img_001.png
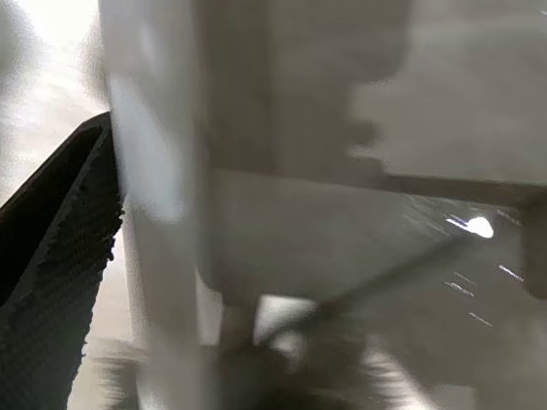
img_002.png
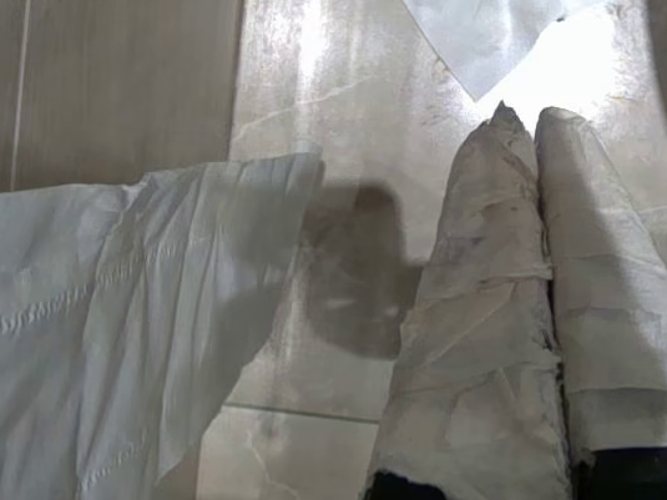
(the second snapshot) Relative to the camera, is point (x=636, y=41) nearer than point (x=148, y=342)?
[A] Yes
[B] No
B
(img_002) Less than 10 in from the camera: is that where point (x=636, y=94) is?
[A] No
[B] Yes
A
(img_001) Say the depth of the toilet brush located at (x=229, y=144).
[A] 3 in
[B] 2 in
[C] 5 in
C
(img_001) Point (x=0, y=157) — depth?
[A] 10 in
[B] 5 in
B
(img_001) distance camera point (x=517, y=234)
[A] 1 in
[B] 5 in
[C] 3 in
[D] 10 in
B
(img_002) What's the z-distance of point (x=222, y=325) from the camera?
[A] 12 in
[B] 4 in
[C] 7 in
A
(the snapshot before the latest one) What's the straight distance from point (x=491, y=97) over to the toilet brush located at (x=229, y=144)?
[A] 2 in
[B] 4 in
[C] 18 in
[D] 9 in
A
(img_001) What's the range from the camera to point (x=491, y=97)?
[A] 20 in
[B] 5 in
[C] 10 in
B
